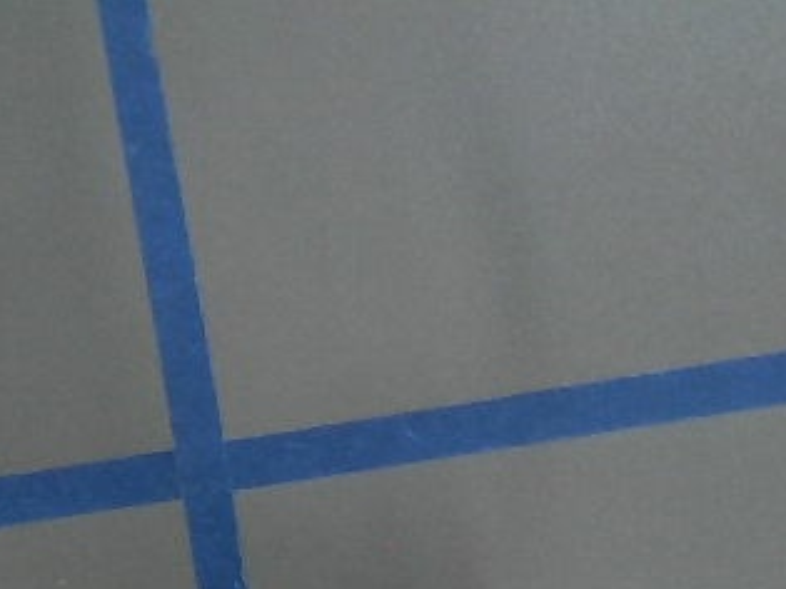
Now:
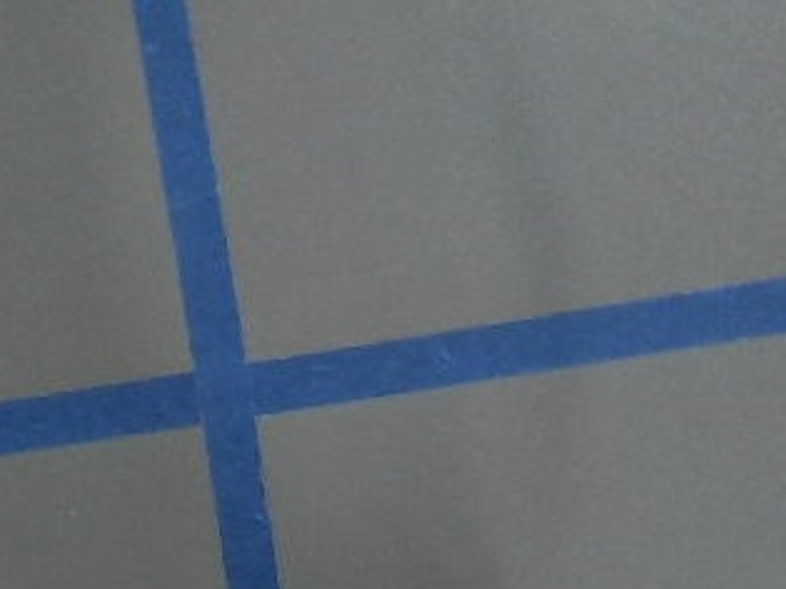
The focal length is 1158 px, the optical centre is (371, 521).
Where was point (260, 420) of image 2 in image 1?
[237, 495]
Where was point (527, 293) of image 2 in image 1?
[487, 376]
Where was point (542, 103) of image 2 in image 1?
[499, 200]
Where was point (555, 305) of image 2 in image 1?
[512, 387]
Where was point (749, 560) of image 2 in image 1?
out of view
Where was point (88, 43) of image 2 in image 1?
[77, 146]
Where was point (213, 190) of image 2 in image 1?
[193, 281]
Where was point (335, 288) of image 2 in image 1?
[307, 371]
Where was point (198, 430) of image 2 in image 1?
[178, 505]
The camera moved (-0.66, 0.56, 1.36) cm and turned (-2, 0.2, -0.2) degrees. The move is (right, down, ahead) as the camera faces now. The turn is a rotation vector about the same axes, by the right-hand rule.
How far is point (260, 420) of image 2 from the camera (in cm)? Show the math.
In image 1: (237, 495)
Lens distortion: small
Without the rotation = (237, 495) rotated by (2, -0.2, 0.2) degrees = (233, 454)
Parallax in y = 454 - 420 = 34 px
Pixels from centre = 454 - 521 = -67 px
Depth = (focal length × move down - pixels from centre × move ahead) / parallax = (1158 × 0.56 - (-67) × 1.36) / 34 = (648.48 - (-91.12)) / 34 = 739.6 / 34 = 21.8 cm
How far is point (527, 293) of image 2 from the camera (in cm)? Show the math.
In image 1: (487, 376)
Lens distortion: small
Without the rotation = (487, 376) rotated by (2, -0.2, 0.2) degrees = (484, 335)
Parallax in x = 484 - 527 = -43 px
Pixels from centre = 484 - 371 = 113 px
Depth = (focal length × move right - pixels from centre × move ahead) / parallax = (1158 × (-0.66) - 113 × 1.36) / (-43) = (-764.28 - 153.68) / (-43) = -917.96 / (-43) = 21.3 cm
